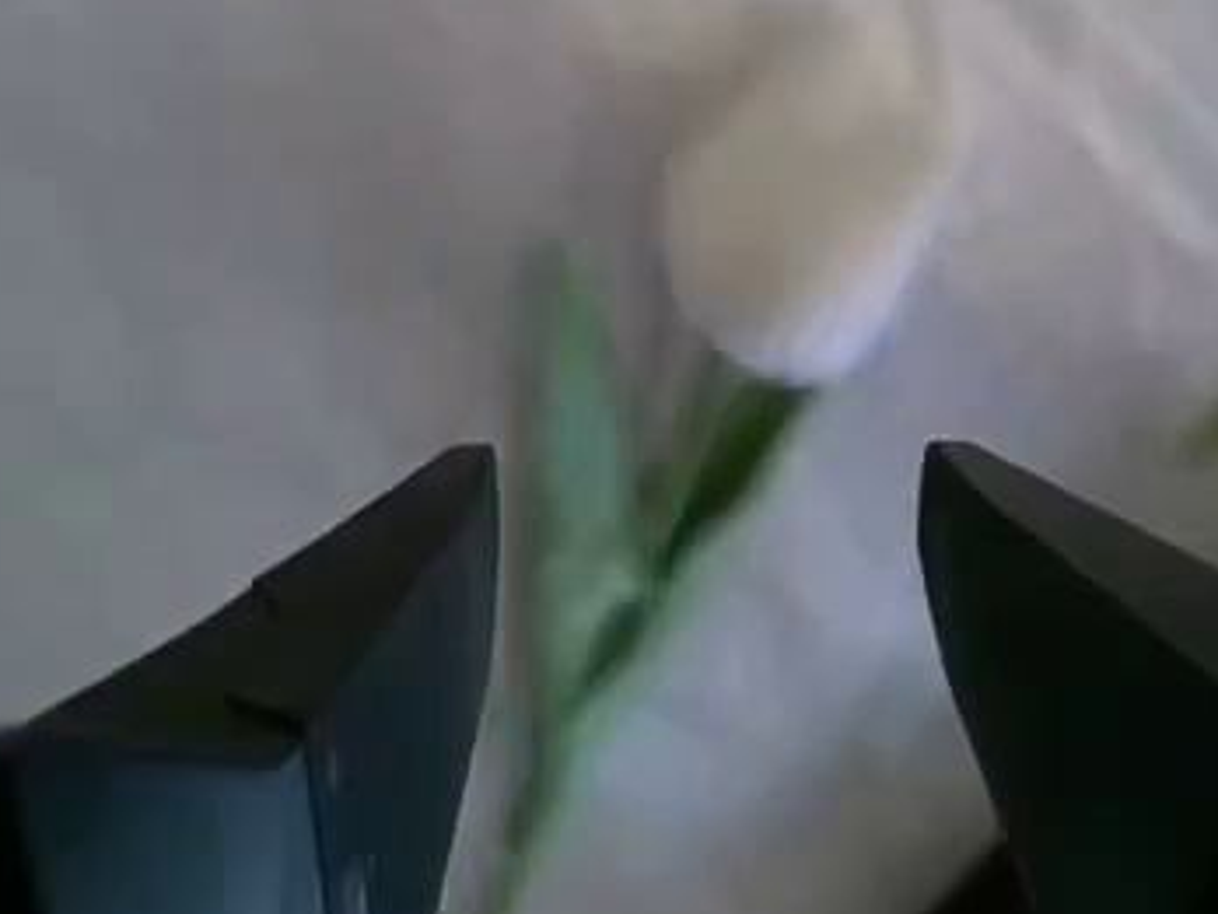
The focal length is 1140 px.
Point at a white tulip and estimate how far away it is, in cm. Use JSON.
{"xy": [806, 187], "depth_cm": 17.2}
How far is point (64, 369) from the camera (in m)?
0.167
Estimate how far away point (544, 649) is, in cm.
18.7
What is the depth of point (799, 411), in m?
0.181
